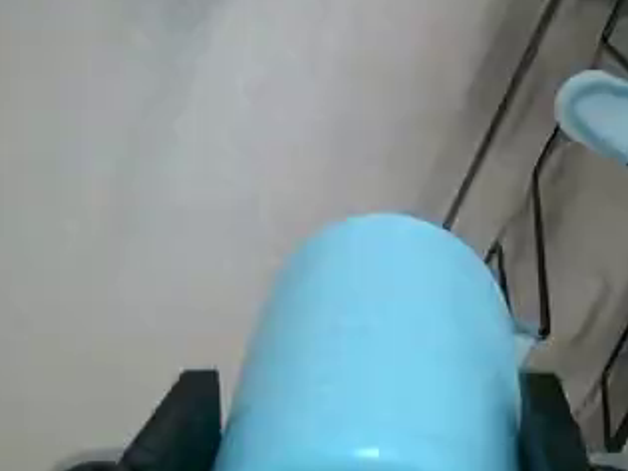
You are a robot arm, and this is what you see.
depth reading for the light blue cup at (361, 432): 123 millimeters
pixel (361, 298) ↔ the light blue cup at (361, 432) distance: 36 millimeters
pixel (513, 104) range from camera: 347 millimeters
pixel (98, 154) or pixel (347, 446) farther away: pixel (98, 154)
farther object (pixel (443, 282) | pixel (276, 178)): pixel (276, 178)
real distance pixel (276, 178) to pixel (513, 104): 119 millimeters
camera-to-pixel (64, 112) distance: 387 millimeters
